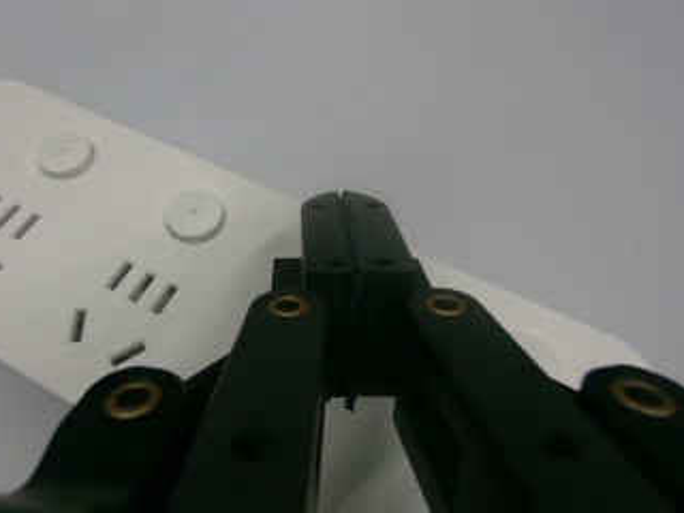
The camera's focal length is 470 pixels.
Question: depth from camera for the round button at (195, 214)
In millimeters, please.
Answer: 115 mm

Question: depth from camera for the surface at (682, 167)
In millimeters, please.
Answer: 180 mm

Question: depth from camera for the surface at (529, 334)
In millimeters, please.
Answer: 108 mm

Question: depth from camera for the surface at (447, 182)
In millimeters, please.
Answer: 168 mm

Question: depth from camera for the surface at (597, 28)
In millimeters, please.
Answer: 219 mm

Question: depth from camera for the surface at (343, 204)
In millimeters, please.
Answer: 116 mm

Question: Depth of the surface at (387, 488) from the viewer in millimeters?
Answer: 87 mm

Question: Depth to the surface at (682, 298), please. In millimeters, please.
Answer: 152 mm

